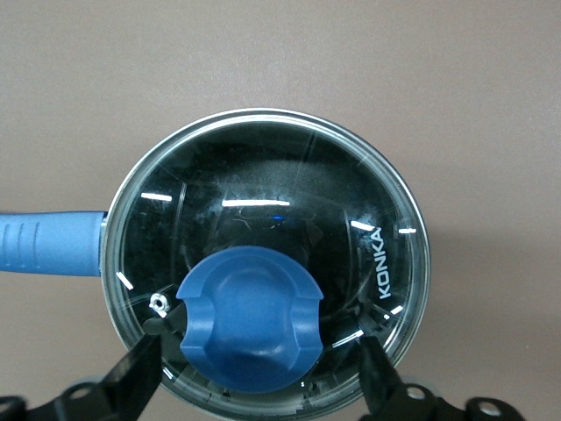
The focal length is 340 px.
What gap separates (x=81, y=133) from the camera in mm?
257

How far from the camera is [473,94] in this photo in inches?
9.41

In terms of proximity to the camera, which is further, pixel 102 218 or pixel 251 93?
pixel 251 93

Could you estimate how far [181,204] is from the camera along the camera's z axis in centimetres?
17.5

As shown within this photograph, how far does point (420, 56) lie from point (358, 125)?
6.3cm

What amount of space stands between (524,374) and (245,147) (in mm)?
289

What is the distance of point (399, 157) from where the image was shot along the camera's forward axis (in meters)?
0.249

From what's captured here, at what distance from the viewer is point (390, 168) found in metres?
0.166

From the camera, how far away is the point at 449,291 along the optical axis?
26.4 centimetres

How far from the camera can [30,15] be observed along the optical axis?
0.800ft

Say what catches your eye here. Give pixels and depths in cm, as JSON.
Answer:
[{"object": "blue knob", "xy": [250, 311], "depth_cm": 13.5}, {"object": "lid", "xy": [289, 193], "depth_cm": 17.0}]

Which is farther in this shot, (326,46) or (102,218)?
(326,46)

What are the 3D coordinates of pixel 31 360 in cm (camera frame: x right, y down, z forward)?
(-21.7, 12.7, 29.1)

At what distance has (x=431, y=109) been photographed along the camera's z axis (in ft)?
0.795

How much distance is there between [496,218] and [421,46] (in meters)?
0.138

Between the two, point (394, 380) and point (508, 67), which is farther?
point (508, 67)

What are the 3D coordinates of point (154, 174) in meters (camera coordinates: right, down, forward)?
(-0.065, -0.020, 0.172)

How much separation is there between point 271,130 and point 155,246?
0.086m
